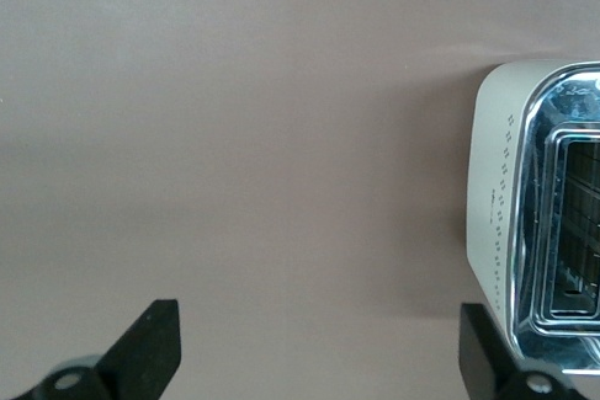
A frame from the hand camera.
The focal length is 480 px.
distance left right from fingers to the toaster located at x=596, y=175?
=> I'd say 19.6 centimetres to the right.
How far ahead of the fingertips, in the direction they point, is the toaster?
=> 19.8 centimetres forward.
How much should the hand move up or down, in its own frame, to line up with the toaster?
=> The toaster is 1.0 centimetres up.
